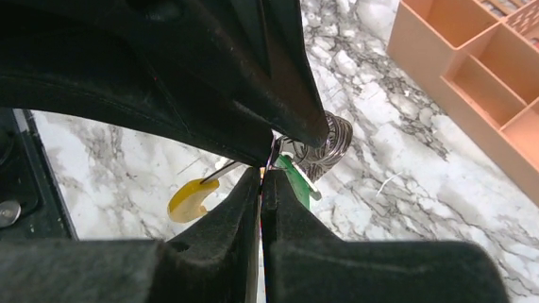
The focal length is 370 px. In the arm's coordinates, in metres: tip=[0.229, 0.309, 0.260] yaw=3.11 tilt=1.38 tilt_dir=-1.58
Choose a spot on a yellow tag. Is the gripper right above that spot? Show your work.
Yellow tag: pixel (183, 197)
Spot straight below the gripper: (264, 174)
Gap right in the image ≈ -0.037 m
Gap up in the image ≈ -0.003 m
Image right, in the arm's axes = (cos(yaw), sin(yaw)) = (cos(3.11), sin(3.11)) = (-1.000, 0.032)
Image up, in the arm's axes = (-sin(yaw), cos(yaw)) = (-0.032, -1.000)
Move = gap right × image right + gap up × image up = -0.037 × (-1.000, 0.032) + (-0.003) × (-0.032, -1.000) = (0.037, 0.002) m
New position = tip + move = (0.229, 0.309) + (0.037, 0.002) = (0.266, 0.311) m
Length of the move = √(0.037² + 0.002²) = 0.037 m
Lined up (within 0.02 m)? 0.037 ≥ 0.02, so no
